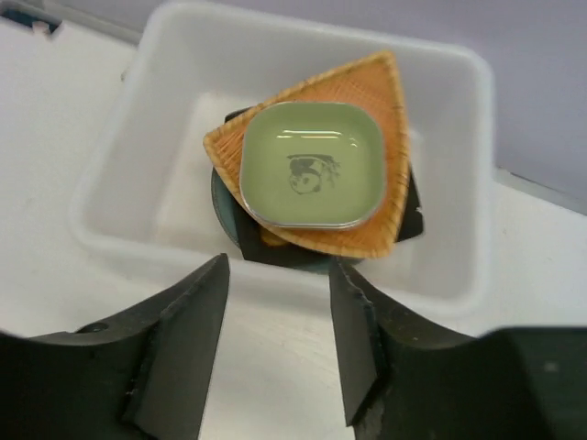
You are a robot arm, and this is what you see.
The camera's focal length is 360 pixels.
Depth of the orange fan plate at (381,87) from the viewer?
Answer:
About 39.2 centimeters
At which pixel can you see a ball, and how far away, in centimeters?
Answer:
No ball visible
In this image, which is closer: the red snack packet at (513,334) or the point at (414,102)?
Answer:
Not in frame
